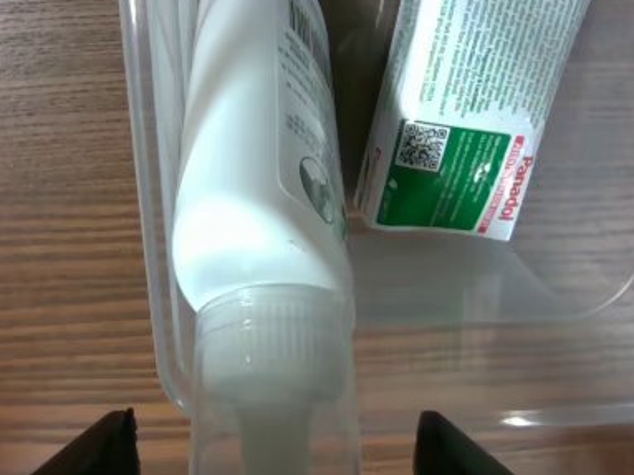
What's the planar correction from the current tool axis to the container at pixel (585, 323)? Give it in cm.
right: 13.3 cm; down: 5.9 cm

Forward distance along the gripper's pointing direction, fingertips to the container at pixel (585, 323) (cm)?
12.3 cm

